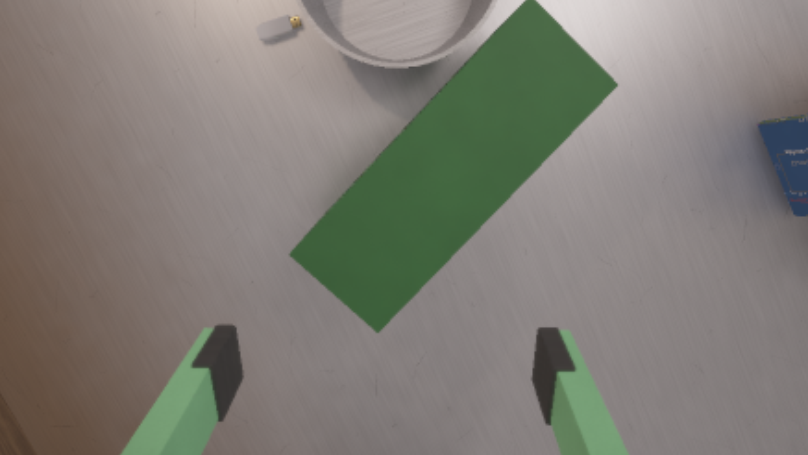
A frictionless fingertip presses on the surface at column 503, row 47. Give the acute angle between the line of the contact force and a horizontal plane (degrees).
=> 90
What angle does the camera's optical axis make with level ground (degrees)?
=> 78
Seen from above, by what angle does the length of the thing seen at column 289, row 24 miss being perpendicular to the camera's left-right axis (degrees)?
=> 74
